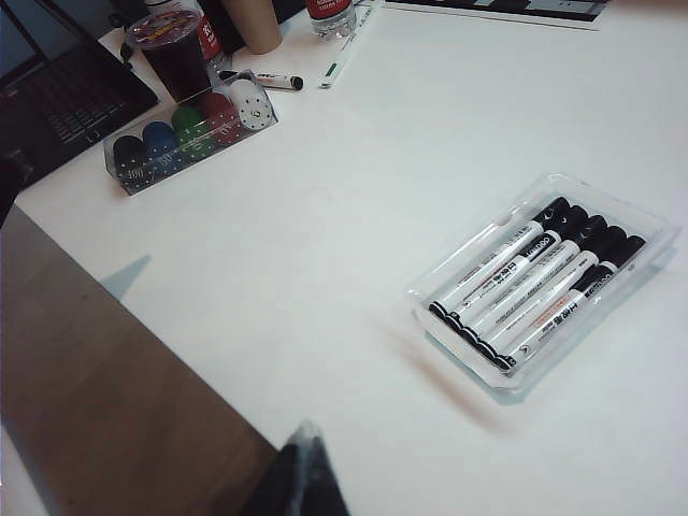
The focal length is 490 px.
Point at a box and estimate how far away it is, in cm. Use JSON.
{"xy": [505, 387], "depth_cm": 31.2}
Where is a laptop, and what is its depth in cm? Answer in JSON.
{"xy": [65, 106], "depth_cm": 75.7}
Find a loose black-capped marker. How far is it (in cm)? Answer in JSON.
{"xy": [263, 80], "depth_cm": 65.9}
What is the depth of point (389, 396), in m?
0.343
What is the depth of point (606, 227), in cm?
36.2
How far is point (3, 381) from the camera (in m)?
0.448
